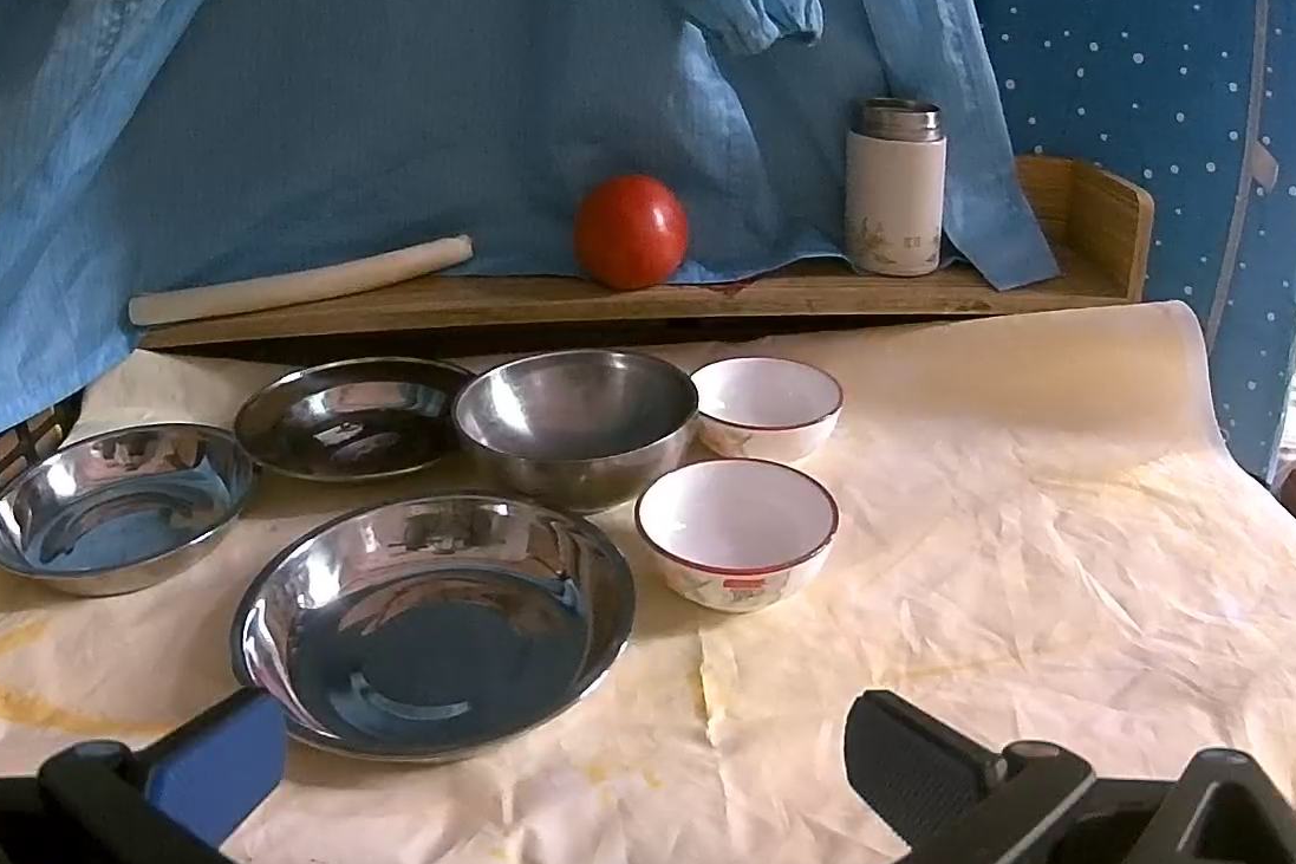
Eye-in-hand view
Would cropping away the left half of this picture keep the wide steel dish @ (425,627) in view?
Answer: No
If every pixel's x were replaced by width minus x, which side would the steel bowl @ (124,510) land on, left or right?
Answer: Right
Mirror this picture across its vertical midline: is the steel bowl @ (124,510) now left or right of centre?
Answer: Right
